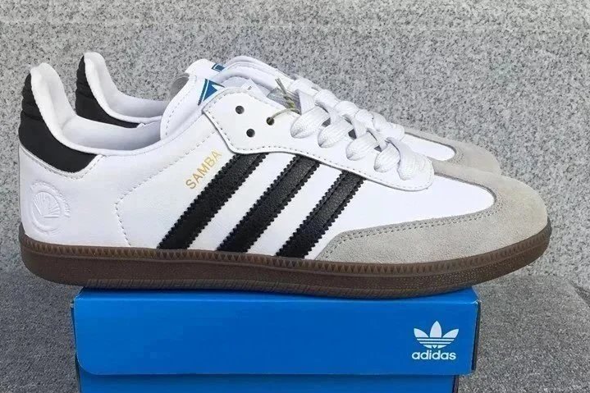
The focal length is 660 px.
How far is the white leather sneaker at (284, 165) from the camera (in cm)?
34.8
